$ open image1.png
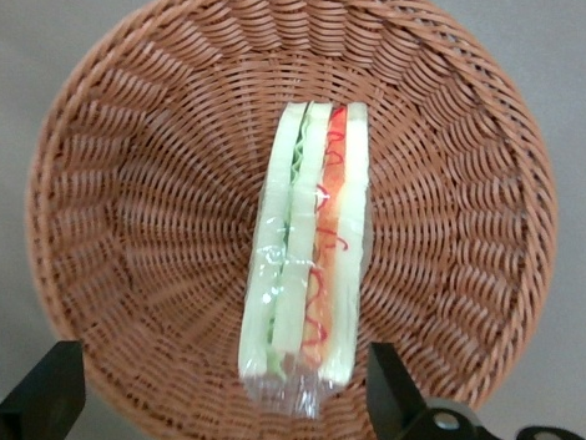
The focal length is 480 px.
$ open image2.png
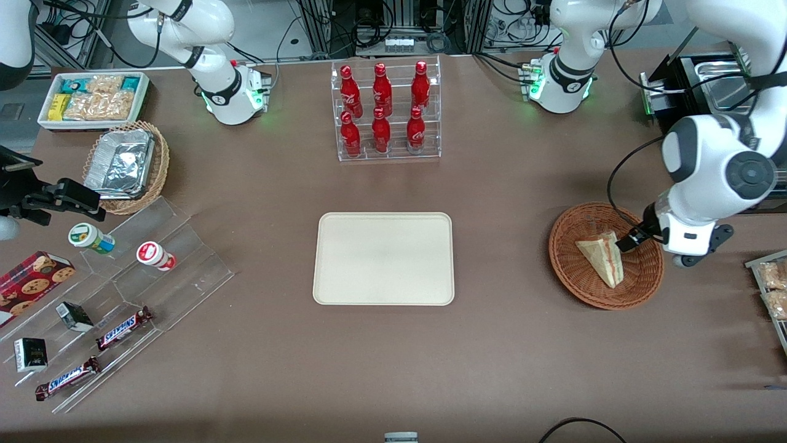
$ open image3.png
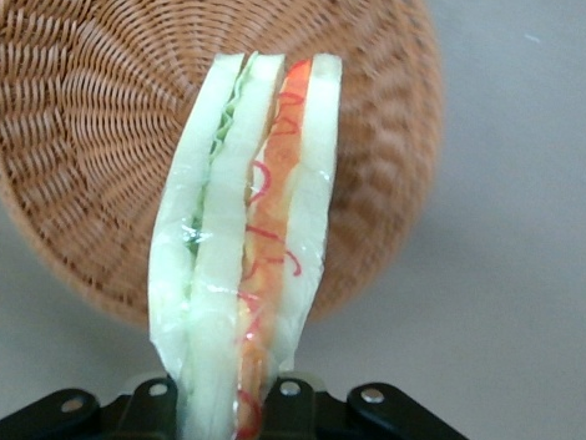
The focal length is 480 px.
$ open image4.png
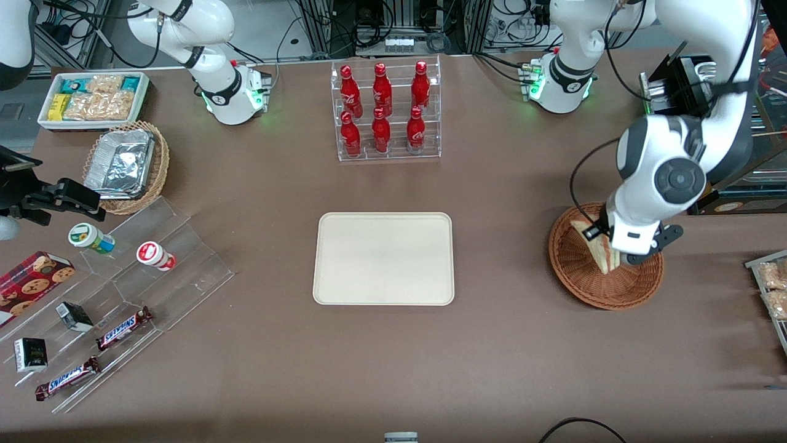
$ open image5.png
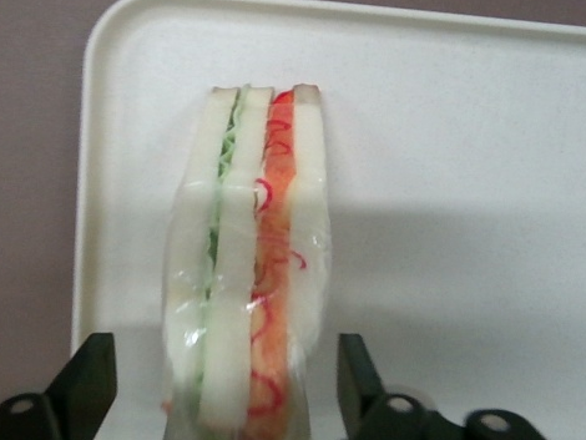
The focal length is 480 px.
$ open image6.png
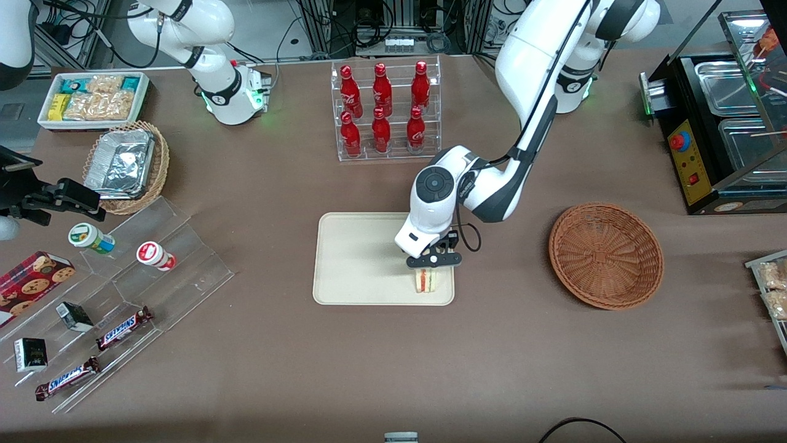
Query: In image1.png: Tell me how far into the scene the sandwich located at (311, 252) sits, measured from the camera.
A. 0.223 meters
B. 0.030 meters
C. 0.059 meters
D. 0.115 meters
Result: A.
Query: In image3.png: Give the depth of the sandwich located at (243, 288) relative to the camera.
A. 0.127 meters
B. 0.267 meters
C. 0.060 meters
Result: A.
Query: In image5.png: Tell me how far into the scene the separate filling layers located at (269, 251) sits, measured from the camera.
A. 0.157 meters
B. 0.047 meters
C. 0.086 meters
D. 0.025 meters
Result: A.
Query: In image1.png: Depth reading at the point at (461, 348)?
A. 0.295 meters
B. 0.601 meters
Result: A.
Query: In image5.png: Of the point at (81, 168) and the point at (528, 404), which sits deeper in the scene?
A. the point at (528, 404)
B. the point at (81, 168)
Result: A.
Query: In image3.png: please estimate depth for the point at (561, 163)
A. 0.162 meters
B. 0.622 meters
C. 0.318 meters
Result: C.
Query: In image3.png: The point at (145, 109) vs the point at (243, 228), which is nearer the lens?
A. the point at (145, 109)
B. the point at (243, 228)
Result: B.
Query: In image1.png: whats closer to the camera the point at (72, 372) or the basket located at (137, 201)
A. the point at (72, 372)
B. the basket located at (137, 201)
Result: A.
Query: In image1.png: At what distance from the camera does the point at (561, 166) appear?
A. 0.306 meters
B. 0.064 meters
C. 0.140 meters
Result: A.
